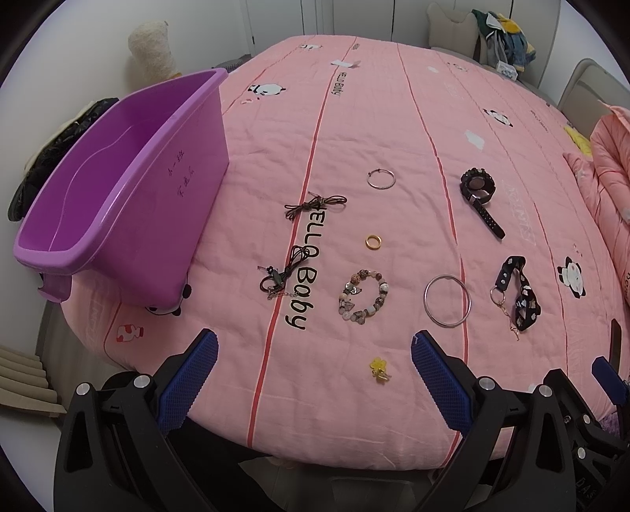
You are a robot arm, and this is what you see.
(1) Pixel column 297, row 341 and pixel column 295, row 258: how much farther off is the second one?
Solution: 5.2 cm
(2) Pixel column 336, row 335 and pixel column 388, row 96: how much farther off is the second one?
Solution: 25.8 cm
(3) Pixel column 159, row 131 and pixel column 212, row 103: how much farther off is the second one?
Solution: 9.5 cm
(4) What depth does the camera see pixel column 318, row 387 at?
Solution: 24.1 cm
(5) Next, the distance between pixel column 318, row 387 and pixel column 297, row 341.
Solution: 5.8 cm
